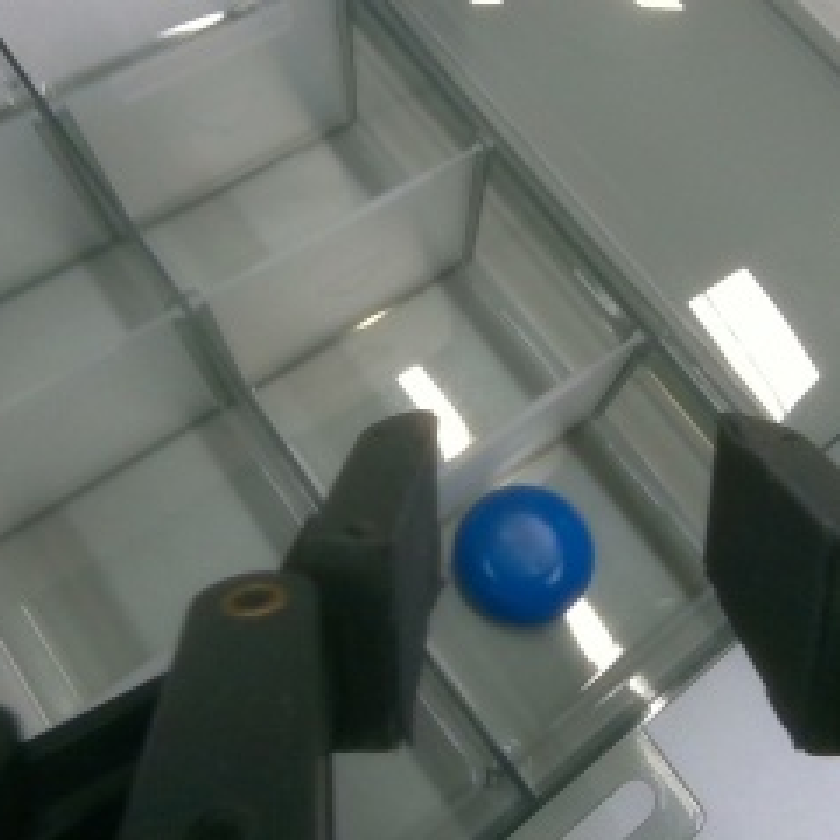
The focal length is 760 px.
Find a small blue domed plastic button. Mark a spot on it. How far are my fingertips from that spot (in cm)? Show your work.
Where the fingertips would meet: pixel (566, 464), depth ≈ 11.2 cm
Small blue domed plastic button: pixel (526, 558), depth ≈ 15.2 cm
Ahead = object depth − fingertip depth = 15.2 − 11.2 = 4.0 cm
Right of the fingertips ≈ -0.5 cm
Down from the fingertips ≈ 2.1 cm
Straight-line distance = √(ahead² + right² + down²) = √(4.0² + (-0.5)² + 2.1²) = 4.5 cm
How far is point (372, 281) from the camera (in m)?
0.159
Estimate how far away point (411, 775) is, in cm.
14.3
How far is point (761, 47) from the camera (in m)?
0.216
